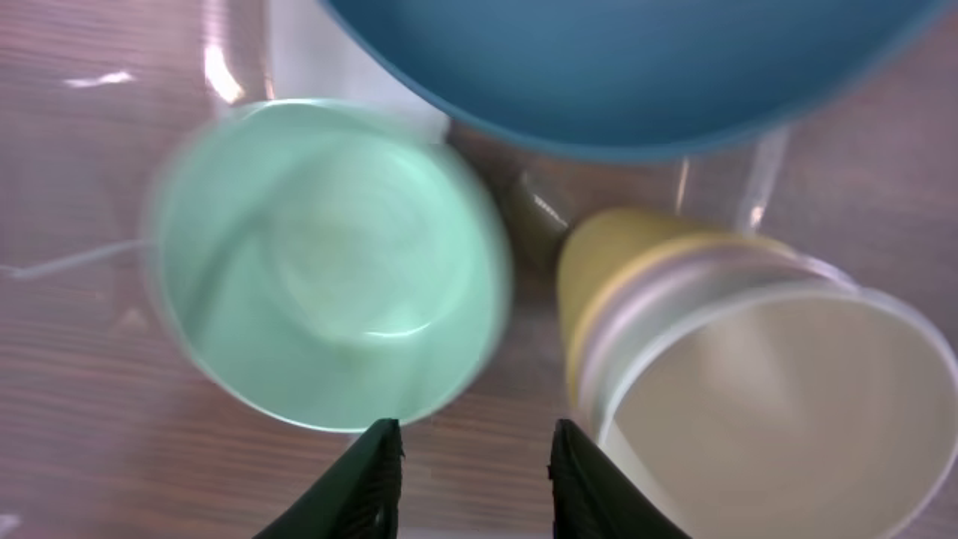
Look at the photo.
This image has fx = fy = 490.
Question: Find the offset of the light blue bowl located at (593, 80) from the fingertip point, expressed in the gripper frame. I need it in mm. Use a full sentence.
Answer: Using the gripper's own axes, the move from the fingertips to the light blue bowl located at (593, 80) is 40 mm to the right, 58 mm up and 109 mm forward.

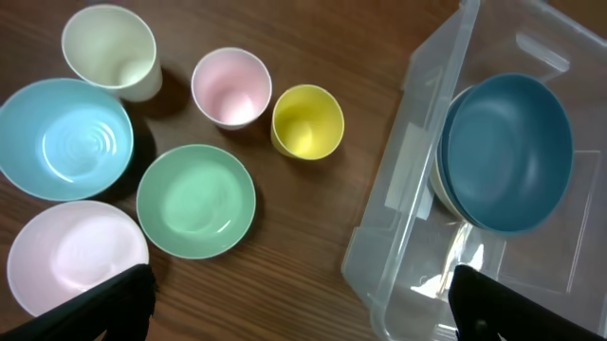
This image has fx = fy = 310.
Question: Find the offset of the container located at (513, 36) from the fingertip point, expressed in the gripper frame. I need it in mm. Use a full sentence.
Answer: Using the gripper's own axes, the move from the fingertips to the container located at (513, 36) is 253 mm to the right, 57 mm up and 332 mm forward.

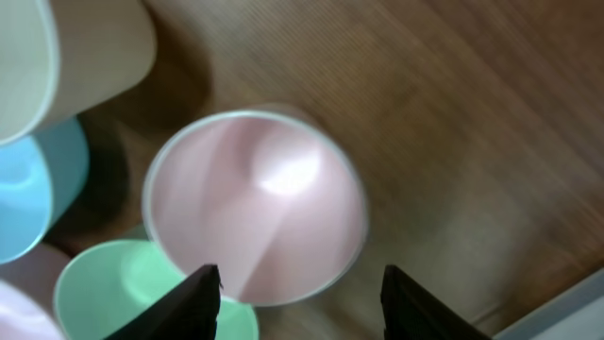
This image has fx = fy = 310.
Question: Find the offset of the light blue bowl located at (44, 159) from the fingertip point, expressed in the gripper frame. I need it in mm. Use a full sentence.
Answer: Using the gripper's own axes, the move from the fingertips to the light blue bowl located at (44, 159) is 120 mm to the left, 14 mm up and 59 mm forward.

